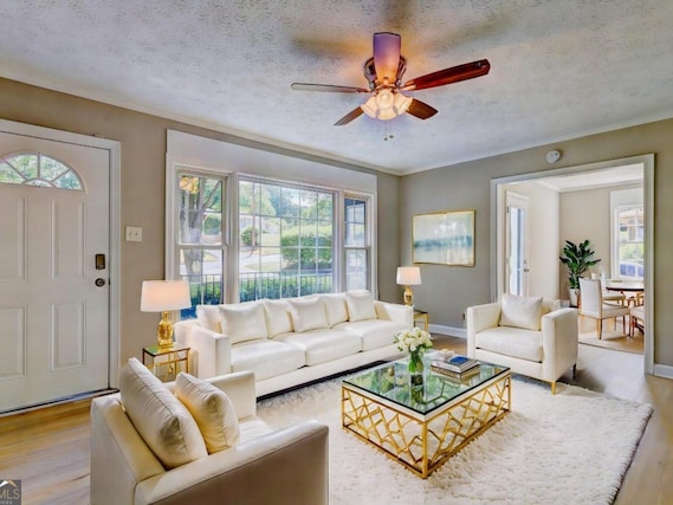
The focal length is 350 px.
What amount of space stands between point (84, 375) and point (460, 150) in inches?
191

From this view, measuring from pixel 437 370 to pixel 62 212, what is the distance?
327 cm

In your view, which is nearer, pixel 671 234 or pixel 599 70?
pixel 599 70

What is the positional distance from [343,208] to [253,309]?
90.0 inches

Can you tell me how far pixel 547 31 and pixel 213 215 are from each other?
3212 mm

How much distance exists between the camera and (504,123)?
376 cm

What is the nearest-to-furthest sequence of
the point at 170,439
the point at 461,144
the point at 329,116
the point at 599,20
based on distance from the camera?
the point at 170,439, the point at 599,20, the point at 329,116, the point at 461,144

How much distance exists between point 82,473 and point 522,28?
3664 millimetres

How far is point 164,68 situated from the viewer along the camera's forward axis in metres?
2.54

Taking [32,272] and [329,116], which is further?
[329,116]

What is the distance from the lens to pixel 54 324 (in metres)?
2.79

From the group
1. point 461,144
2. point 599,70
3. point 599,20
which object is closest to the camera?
point 599,20

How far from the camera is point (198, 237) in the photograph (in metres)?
3.66

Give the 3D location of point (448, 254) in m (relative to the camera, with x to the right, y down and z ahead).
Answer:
(1.67, 0.03, 5.30)

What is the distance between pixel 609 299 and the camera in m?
5.83

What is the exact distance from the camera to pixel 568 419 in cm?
263

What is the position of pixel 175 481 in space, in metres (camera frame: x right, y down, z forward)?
(-0.49, 0.69, 1.04)

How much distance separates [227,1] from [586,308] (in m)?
5.90

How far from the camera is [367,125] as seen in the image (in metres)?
3.77

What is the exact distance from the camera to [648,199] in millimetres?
3681

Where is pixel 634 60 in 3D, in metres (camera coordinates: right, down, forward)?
(2.10, -1.35, 2.56)

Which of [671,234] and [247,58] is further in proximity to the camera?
[671,234]

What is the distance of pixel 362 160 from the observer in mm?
5169
